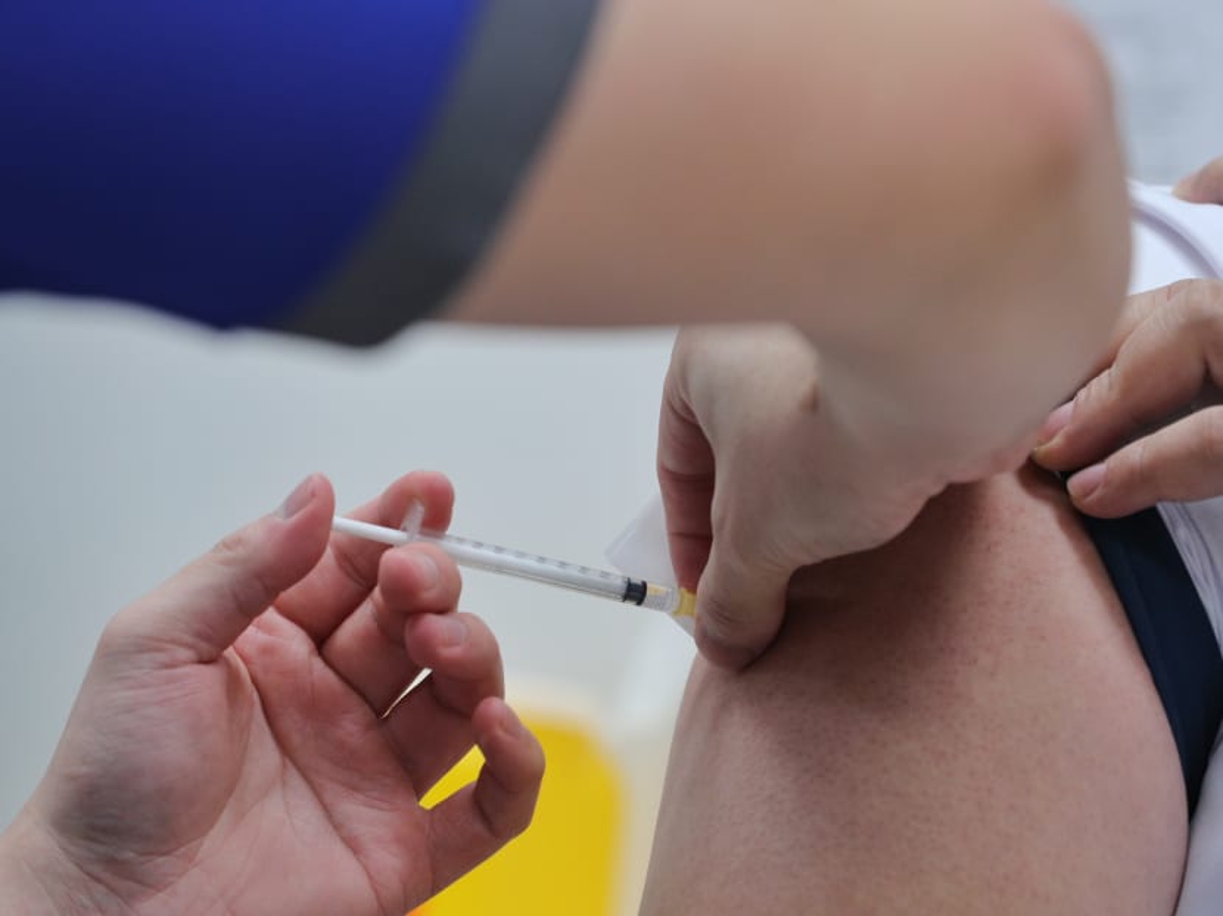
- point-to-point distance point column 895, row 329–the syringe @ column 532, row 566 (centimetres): 21.4
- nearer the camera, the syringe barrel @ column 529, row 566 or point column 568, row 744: syringe barrel @ column 529, row 566
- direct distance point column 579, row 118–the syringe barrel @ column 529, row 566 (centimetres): 24.1
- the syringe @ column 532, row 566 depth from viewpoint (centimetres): 54.1
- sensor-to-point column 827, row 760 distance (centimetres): 47.7
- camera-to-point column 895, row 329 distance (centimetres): 34.6
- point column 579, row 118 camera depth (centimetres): 31.6
